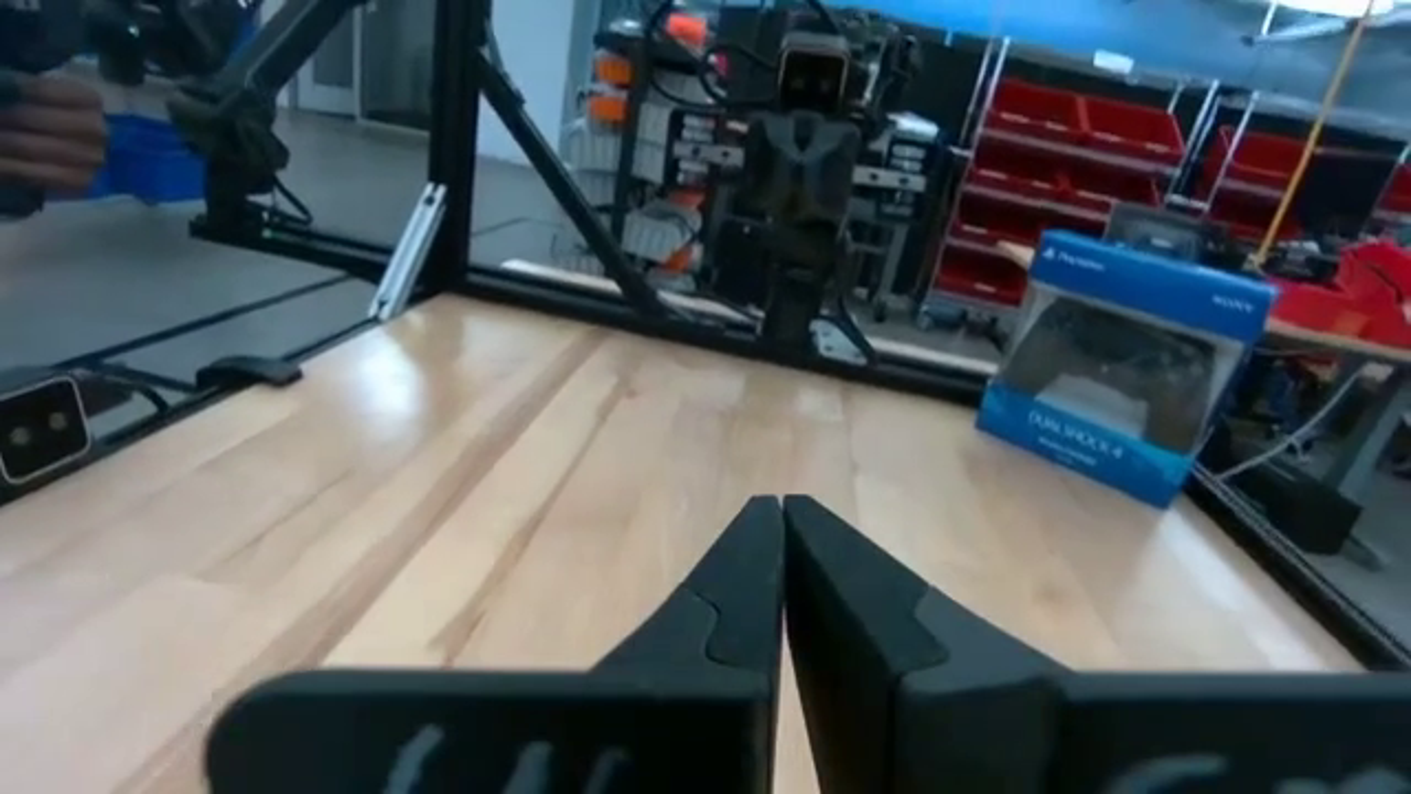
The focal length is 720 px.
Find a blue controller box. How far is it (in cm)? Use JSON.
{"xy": [1138, 327], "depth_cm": 55.3}
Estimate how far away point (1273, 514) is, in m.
2.356
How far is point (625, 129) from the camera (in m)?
2.459
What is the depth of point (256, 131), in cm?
69.4
